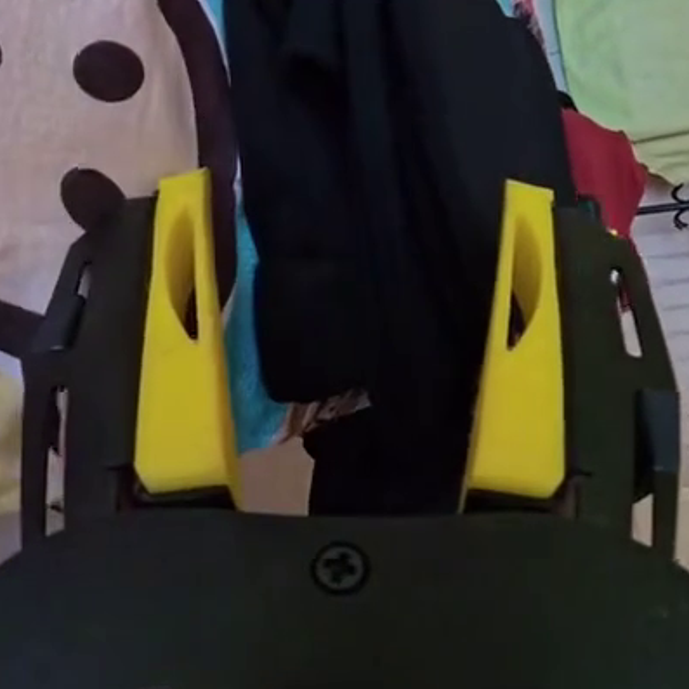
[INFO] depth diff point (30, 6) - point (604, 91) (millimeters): -1776
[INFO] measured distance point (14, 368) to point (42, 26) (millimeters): 104
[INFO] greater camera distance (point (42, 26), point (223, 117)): point (223, 117)
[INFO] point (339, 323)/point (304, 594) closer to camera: point (304, 594)
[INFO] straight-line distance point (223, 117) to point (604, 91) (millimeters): 2372
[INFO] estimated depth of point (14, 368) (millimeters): 128
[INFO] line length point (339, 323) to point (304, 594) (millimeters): 167
